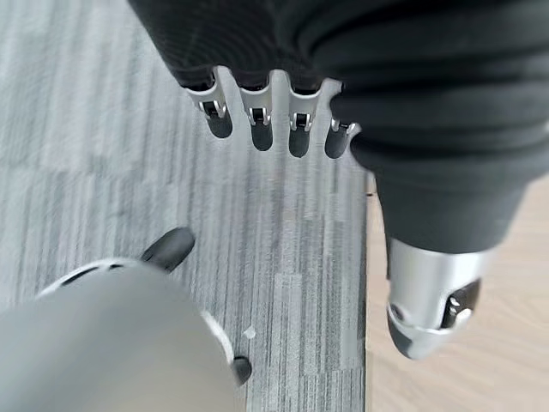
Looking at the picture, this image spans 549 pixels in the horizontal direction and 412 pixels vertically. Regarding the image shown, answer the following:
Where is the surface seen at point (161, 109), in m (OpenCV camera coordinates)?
(-0.240, -0.228, 0.552)

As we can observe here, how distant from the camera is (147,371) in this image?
0.130 m

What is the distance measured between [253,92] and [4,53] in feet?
1.970

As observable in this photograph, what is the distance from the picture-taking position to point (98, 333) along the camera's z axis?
13.4 cm

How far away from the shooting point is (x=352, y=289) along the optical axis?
0.683m

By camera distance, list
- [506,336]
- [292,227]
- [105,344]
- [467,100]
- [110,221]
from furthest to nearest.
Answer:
[292,227], [110,221], [506,336], [105,344], [467,100]

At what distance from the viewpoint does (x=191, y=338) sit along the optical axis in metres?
0.172

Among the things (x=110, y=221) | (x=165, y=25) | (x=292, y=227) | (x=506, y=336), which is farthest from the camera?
(x=292, y=227)

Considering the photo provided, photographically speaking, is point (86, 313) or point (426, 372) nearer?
point (86, 313)

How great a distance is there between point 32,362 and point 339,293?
62.4 cm

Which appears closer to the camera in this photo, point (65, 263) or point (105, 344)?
point (105, 344)

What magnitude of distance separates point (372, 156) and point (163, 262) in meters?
0.506

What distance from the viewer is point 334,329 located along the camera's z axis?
2.153 feet

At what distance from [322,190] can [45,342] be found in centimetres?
60.4

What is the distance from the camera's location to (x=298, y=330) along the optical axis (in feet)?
2.044

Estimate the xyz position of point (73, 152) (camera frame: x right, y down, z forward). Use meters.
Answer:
(-0.373, -0.124, 0.489)

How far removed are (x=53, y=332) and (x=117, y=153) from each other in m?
0.478

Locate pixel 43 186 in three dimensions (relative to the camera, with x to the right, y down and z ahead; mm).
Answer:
(-410, -59, 469)

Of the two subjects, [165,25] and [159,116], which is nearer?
[165,25]

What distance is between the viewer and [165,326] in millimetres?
165

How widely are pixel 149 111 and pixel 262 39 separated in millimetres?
571

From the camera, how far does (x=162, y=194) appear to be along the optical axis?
1.775 ft

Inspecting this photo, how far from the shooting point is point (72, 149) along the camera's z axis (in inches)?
19.27
